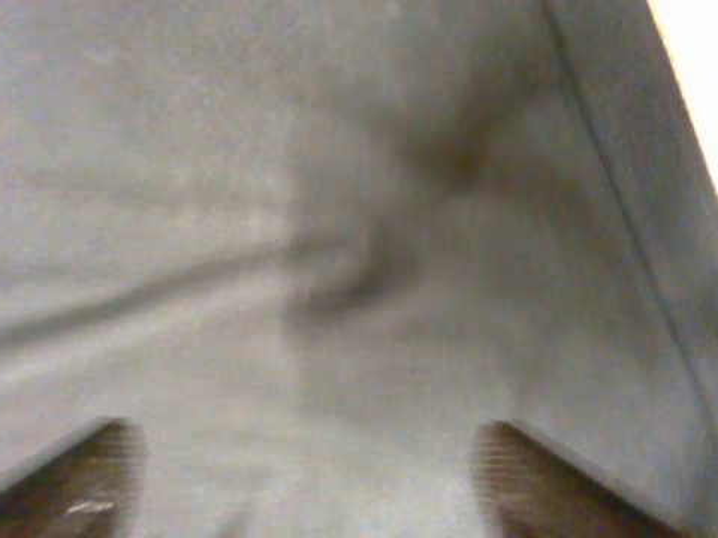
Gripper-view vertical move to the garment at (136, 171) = up
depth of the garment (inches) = 6.8
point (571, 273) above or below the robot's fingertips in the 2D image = above
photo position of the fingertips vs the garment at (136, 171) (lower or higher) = lower
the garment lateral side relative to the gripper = left
